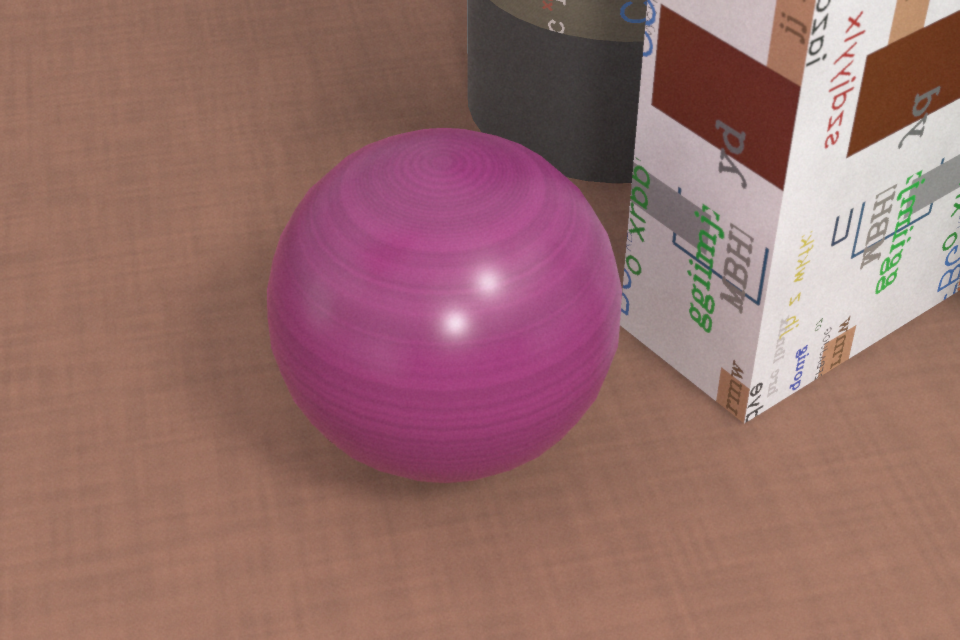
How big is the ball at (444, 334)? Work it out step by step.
True size: about 6.4 cm
Edge pixels: (444, 128), (444, 482)
Apparent size = 482 - 128 = 354 px
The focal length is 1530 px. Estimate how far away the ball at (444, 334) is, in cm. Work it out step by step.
Depth = focal length * true size / apparent size = 1530 * 6.4 / 354 = 27.7 cm
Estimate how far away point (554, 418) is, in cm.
27.1
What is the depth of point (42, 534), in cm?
29.0
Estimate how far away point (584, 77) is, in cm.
35.5
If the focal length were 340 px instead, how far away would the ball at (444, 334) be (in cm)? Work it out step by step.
Depth = focal length * true size / apparent size = 340 * 6.4 / 354 = 6.1 cm
